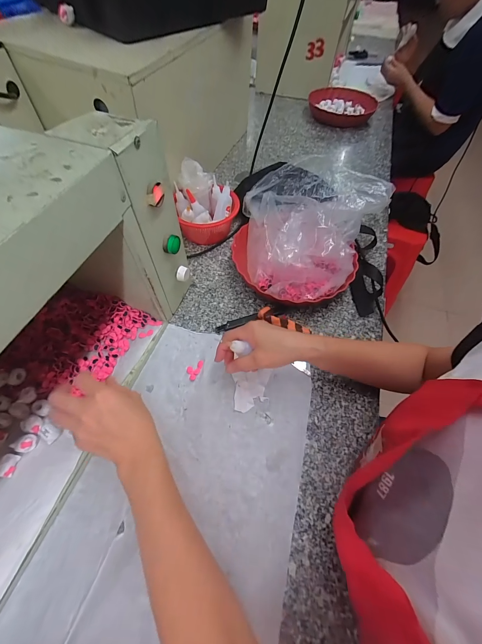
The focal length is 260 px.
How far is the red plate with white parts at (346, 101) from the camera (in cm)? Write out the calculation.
Endpoints: (307, 99), (377, 106)
Actual size ≈ 25.3 cm
Size in pixels = sqrt((377 - 307)^2 + (106 - 99)^2) = 70 px
Distance from the camera = focal length * actual size / size in pixels = 260 * 25.3 / 70 = 94.0 cm
